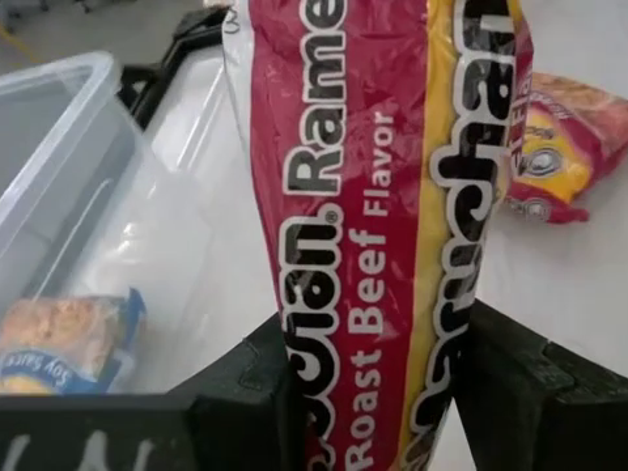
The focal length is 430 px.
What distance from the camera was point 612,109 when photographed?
0.815ft

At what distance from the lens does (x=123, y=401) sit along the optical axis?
0.037 m

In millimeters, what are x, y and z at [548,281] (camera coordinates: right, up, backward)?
(137, -27, -236)

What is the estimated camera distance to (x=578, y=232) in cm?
24.6

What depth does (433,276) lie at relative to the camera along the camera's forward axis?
69 millimetres

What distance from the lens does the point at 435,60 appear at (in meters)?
0.062

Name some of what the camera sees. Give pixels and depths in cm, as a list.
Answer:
- red-and-yellow Roast Beef packet (377, 221): 6.7 cm

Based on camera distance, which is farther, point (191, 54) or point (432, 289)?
point (191, 54)

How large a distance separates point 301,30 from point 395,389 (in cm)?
6.1

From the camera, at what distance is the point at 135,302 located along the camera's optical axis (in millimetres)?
292

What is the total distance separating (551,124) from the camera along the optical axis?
0.248 m

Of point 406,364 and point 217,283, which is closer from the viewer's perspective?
point 406,364

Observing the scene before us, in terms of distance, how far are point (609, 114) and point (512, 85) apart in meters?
0.242

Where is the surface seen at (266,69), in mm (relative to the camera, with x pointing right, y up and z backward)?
(-7, 25, -65)

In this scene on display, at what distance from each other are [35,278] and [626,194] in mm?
334

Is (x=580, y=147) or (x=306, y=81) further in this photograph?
(x=580, y=147)

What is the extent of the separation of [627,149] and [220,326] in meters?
0.291

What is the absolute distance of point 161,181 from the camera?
316 millimetres
